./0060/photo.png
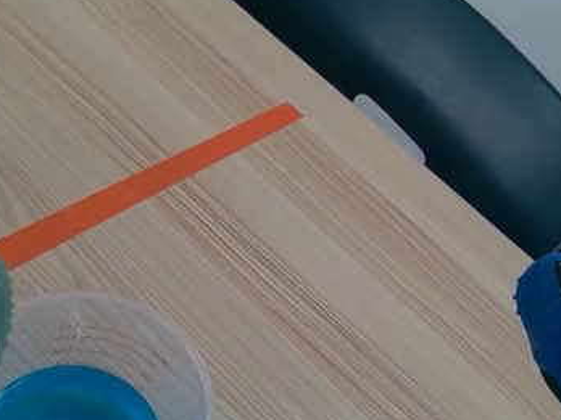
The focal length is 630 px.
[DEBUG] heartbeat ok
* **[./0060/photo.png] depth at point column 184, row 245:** 406 mm
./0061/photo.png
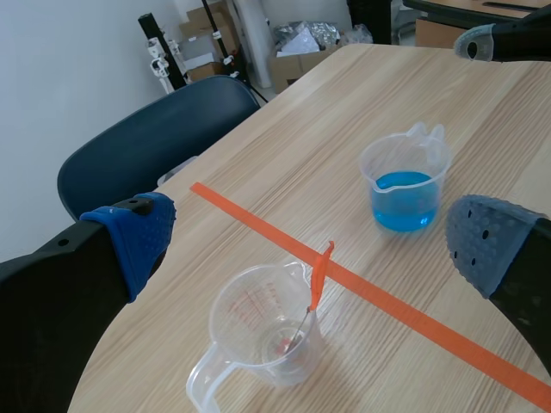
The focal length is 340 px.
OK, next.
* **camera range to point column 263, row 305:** 339 mm
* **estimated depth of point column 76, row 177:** 621 mm
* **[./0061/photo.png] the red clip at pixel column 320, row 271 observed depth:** 182 mm
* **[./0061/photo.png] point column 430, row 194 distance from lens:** 347 mm
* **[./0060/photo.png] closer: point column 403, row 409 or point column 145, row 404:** point column 145, row 404
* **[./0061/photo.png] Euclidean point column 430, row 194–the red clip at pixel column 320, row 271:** 219 mm
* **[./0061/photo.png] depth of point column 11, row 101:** 1064 mm
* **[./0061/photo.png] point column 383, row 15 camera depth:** 2142 mm
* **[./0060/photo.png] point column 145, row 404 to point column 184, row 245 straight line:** 133 mm
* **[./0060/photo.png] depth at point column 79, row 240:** 380 mm
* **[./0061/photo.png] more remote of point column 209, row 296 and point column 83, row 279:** point column 209, row 296
